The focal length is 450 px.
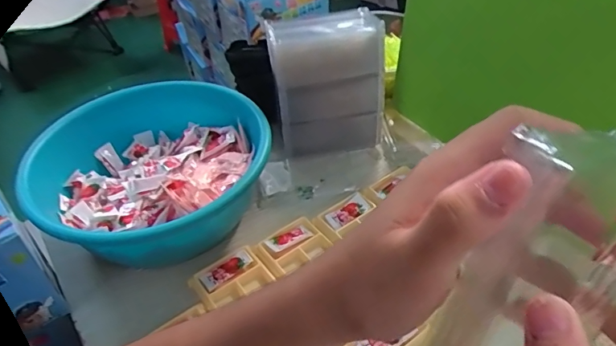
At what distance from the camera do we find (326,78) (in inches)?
22.25

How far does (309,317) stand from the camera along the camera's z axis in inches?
8.65

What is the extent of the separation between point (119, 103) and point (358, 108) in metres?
0.311

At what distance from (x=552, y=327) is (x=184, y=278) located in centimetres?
41.9

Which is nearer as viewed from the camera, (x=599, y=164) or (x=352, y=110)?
(x=599, y=164)

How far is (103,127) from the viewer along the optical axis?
0.593m

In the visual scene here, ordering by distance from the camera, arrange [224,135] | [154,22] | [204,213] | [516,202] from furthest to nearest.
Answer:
[154,22]
[224,135]
[204,213]
[516,202]

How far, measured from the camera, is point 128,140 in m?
0.629

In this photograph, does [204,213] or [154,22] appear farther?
[154,22]

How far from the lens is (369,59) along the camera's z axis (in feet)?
1.835

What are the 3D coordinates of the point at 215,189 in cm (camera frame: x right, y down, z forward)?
(-11.0, 1.9, 53.5)

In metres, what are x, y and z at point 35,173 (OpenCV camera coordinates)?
(-0.327, 0.001, 0.545)

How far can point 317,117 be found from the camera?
0.602 meters

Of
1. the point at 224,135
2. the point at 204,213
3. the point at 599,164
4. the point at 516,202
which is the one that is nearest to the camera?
the point at 516,202

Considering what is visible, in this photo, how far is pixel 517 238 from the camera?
0.170 meters

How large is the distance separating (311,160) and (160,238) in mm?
262

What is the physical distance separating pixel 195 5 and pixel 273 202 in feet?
1.547

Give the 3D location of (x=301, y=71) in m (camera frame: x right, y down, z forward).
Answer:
(-0.007, -0.125, 0.555)

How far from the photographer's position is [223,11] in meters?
0.765

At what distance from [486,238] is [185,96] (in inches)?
20.50

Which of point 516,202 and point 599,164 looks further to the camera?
point 599,164

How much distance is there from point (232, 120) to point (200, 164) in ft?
0.269

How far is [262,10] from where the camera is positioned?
0.712 meters
